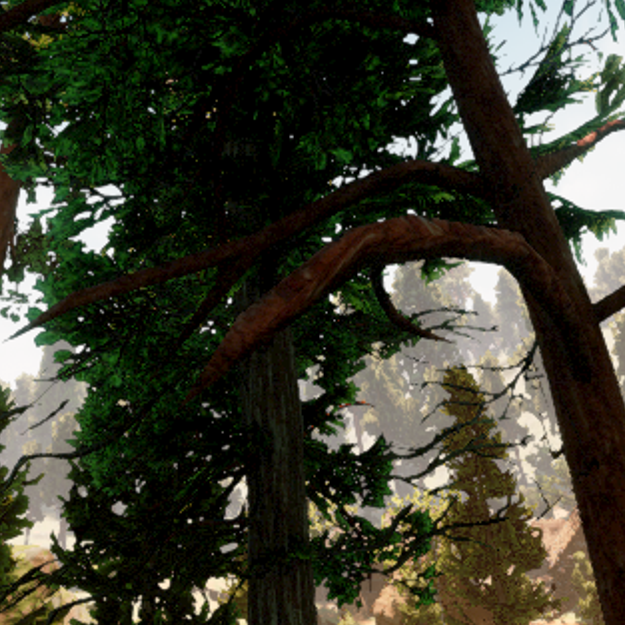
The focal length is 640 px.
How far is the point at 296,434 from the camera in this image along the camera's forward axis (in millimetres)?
14210

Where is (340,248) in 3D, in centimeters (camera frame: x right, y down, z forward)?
(6, -14, 133)

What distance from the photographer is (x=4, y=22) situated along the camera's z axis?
294 centimetres

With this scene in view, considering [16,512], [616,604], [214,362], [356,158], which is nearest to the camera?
[214,362]

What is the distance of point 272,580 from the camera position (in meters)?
13.4

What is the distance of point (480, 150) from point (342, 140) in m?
7.04

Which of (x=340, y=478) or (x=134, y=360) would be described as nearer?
(x=134, y=360)

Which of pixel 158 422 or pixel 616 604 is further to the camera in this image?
pixel 158 422

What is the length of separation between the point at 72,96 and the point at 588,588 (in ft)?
203

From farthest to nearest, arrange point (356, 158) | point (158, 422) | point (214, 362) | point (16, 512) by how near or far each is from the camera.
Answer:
point (16, 512), point (158, 422), point (356, 158), point (214, 362)

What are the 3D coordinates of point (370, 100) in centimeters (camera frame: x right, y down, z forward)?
(55, -201, 572)

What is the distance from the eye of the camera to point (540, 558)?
158 ft

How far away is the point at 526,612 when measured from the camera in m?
46.3

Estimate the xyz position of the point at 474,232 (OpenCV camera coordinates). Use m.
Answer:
(0.43, -0.23, 1.69)

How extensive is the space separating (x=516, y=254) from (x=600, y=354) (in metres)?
2.60

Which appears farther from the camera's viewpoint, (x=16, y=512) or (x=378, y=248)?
(x=16, y=512)

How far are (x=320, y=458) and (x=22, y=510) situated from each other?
22399 millimetres

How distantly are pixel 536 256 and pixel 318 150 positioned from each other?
4067 mm

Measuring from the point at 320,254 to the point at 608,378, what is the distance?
336 cm

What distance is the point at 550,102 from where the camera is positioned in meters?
16.2

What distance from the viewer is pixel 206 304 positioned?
377cm

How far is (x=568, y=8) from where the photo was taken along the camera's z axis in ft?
20.7

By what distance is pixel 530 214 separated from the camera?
14.0 ft
